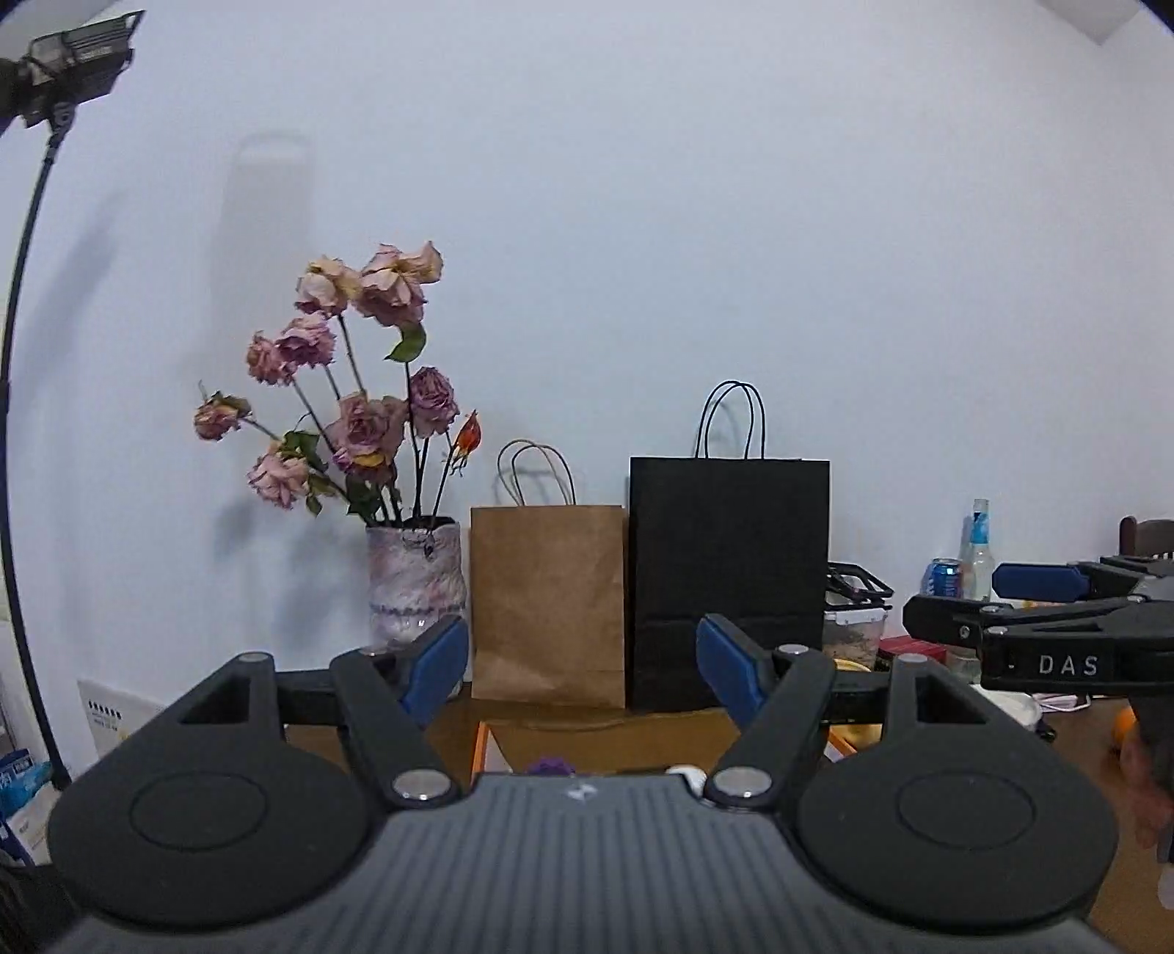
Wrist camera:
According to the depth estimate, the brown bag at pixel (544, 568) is 70.8 cm from the camera.
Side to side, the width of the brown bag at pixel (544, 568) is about 20.9 cm.
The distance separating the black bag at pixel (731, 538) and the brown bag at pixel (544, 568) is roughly 24.3 cm.
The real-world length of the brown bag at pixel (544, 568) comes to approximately 35.1 cm.
